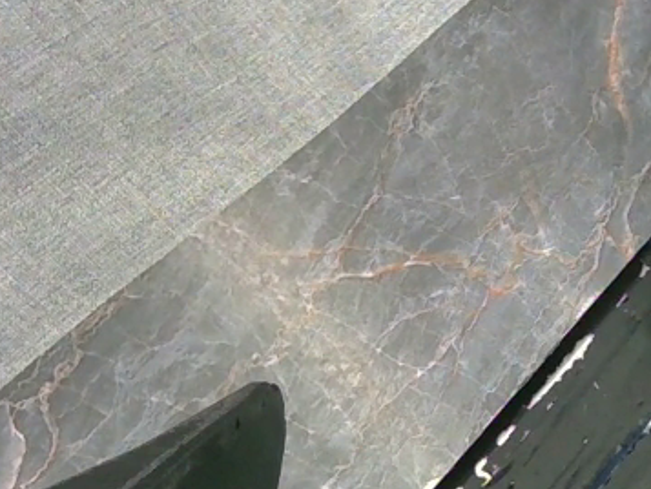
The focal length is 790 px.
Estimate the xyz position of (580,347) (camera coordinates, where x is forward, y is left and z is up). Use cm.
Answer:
(33.7, -11.3, -4.6)

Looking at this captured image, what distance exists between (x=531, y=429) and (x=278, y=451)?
20.6 cm

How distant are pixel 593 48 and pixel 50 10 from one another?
0.206 meters

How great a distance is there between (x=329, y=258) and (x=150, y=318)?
62mm

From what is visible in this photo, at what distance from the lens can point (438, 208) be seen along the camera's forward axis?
30.2cm

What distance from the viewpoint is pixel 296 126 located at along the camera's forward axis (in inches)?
10.93

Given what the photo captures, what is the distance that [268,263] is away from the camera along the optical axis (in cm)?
27.7

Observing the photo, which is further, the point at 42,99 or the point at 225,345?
the point at 225,345

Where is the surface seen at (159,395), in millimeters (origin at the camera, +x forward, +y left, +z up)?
(265, 51, -48)

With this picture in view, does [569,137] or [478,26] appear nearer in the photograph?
[478,26]

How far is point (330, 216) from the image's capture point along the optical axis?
0.285 meters

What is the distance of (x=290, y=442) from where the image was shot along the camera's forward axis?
28.4 cm

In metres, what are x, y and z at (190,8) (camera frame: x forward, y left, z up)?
(0.262, 0.039, 0.072)

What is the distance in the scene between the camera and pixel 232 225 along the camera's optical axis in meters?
0.271

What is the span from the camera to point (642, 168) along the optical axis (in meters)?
0.346

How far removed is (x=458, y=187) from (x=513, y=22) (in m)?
0.070

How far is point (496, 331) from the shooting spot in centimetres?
31.8

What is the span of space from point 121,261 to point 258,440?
135 mm

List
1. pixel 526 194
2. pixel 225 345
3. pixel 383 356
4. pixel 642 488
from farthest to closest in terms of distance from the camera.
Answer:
pixel 642 488 > pixel 526 194 > pixel 383 356 > pixel 225 345

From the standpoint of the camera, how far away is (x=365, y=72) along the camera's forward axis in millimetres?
287

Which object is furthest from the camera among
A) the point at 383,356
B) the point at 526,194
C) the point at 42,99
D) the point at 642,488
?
the point at 642,488

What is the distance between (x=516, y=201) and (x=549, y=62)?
2.34 inches
